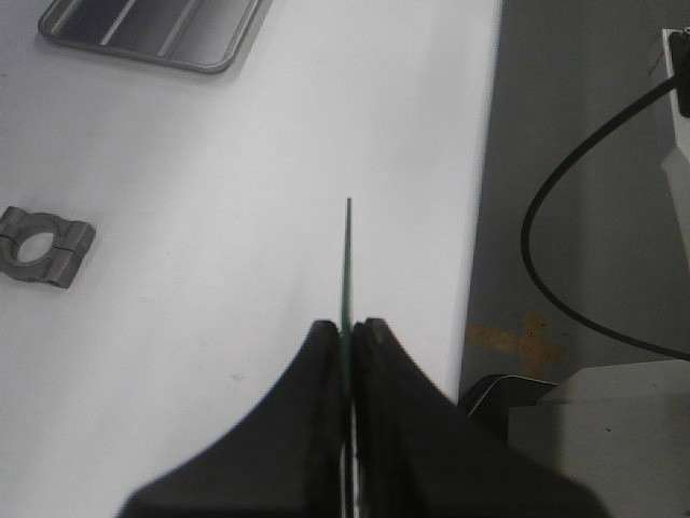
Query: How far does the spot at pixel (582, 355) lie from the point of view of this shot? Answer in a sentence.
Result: I'd say 1034 millimeters.
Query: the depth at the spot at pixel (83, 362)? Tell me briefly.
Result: Somewhere near 276 millimeters.
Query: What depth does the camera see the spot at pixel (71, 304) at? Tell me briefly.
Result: Estimated at 291 millimeters.
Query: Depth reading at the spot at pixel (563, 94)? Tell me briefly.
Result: 1346 millimeters or so.
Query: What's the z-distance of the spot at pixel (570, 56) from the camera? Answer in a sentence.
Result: I'd estimate 1407 millimeters.
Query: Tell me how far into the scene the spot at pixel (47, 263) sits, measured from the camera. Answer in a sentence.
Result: That's 291 millimeters.
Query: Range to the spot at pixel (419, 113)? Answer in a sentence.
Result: I'd say 361 millimeters.
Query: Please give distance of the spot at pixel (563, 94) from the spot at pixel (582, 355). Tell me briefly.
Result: Roughly 673 millimeters in a straight line.
